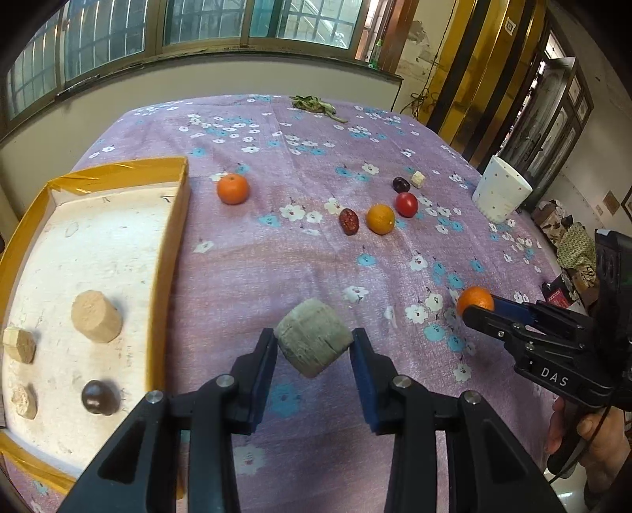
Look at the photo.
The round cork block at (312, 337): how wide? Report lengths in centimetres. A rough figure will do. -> 3
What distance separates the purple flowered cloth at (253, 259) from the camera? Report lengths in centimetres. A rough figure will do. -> 21
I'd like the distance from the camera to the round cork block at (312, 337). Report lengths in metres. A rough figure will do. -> 0.10
